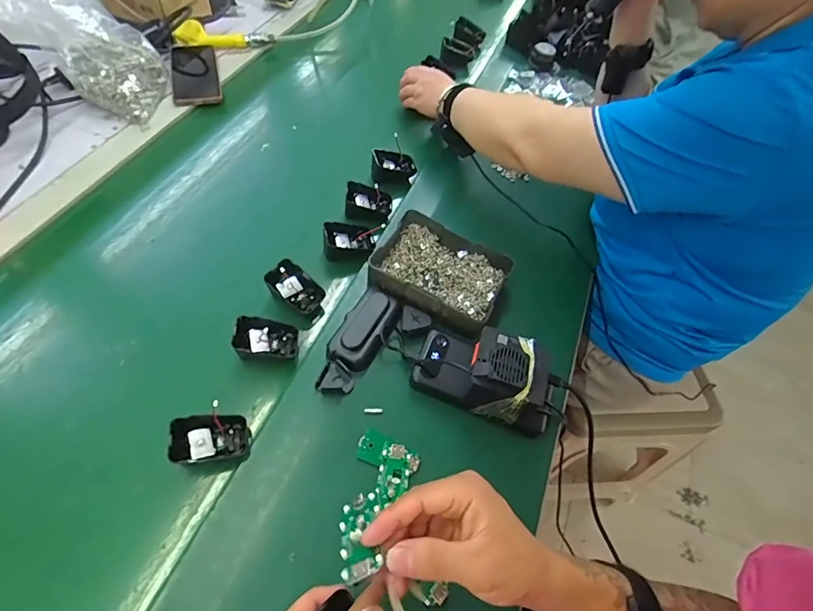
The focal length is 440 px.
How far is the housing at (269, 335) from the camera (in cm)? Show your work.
Edges: (232, 337), (298, 340)
Real span ≈ 7.5 cm
Span in the image = √((298 − 232)² + (340 − 337)²) = 66 px
Depth = focal length × real span / span in the image = 440 × 7.5 / 66 = 50.0 cm
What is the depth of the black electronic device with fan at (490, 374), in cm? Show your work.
Edges: (422, 344), (550, 396)
Real span ≈ 14.9 cm
Span in the image = √((550 − 422)² + (396 − 344)²) = 138 px
Depth = focal length × real span / span in the image = 440 × 14.9 / 138 = 47.5 cm
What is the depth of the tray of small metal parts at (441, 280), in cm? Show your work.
Edges: (376, 249), (494, 308)
Real span ≈ 17.1 cm
Span in the image = √((494 − 376)² + (308 − 249)²) = 132 px
Depth = focal length × real span / span in the image = 440 × 17.1 / 132 = 57.0 cm
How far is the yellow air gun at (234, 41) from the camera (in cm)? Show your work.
Edges: (172, 32), (276, 39)
Real span ≈ 19.7 cm
Span in the image = √((276 − 172)² + (39 − 32)²) = 104 px
Depth = focal length × real span / span in the image = 440 × 19.7 / 104 = 83.3 cm
